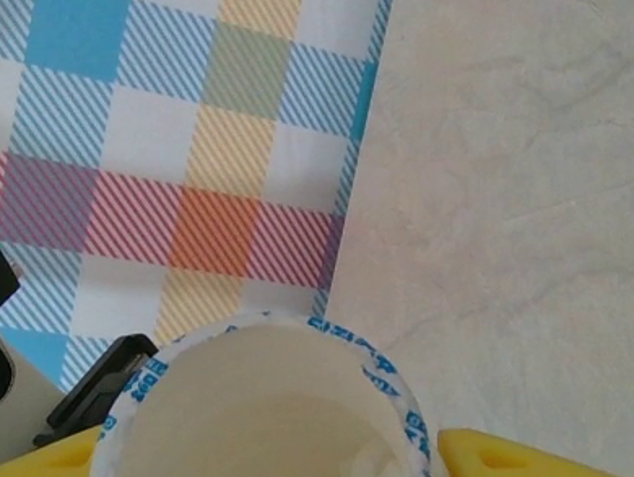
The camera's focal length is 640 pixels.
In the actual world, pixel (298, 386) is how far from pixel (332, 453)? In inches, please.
~0.4 in

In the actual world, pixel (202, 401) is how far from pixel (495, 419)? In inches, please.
~14.6 in

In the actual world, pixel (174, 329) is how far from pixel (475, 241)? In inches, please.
~14.5 in

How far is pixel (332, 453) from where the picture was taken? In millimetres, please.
~81 mm

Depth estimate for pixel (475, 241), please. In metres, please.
~0.462 m

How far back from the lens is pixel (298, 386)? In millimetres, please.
~80 mm

